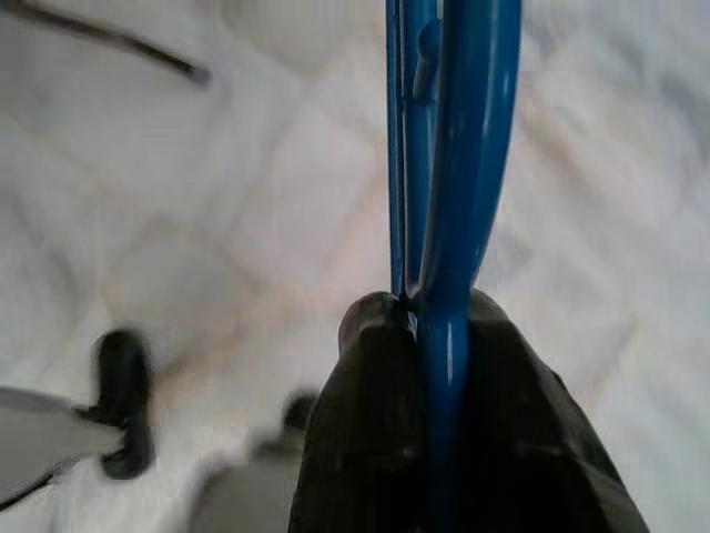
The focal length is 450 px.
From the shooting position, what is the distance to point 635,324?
0.648 metres

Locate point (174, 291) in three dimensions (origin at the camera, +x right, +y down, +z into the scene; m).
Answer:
(-0.257, 0.048, 0.635)

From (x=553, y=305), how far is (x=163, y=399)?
56.4 centimetres

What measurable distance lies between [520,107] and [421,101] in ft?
2.170

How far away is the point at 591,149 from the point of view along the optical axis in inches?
26.86

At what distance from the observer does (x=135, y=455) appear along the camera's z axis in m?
0.594

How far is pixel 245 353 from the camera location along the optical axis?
0.626 m

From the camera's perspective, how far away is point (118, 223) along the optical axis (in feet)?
2.114

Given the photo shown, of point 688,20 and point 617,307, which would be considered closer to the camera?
point 617,307

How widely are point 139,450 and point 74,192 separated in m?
0.375

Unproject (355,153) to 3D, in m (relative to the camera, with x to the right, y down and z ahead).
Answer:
(-0.001, -0.153, 0.665)

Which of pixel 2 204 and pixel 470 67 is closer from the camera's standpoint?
pixel 470 67

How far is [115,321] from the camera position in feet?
2.059

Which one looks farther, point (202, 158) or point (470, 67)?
point (202, 158)

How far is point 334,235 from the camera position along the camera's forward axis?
2.131 feet

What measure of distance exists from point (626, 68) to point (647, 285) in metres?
0.348

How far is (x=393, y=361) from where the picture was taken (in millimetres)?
66
